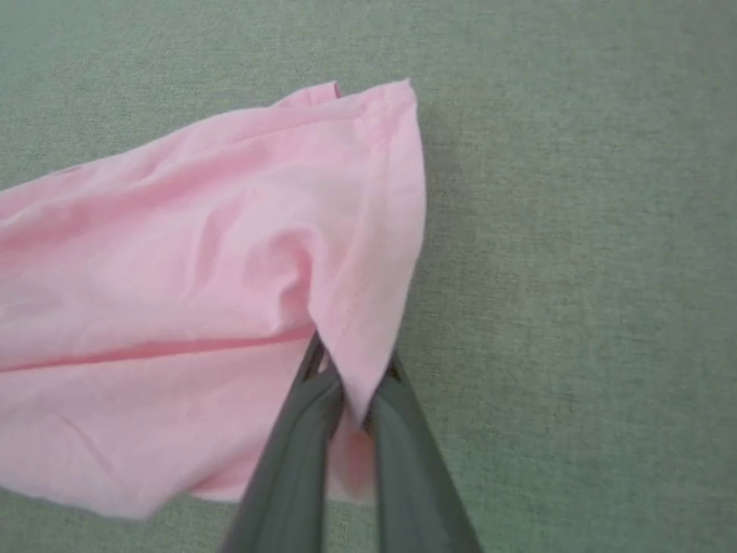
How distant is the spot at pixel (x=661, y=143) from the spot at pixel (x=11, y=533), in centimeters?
30.2
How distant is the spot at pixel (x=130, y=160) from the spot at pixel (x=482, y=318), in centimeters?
16.1
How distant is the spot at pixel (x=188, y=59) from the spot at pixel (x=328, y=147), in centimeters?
12.8
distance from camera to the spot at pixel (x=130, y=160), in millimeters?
161
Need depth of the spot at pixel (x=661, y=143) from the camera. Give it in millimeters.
149
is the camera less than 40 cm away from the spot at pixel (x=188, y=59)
yes
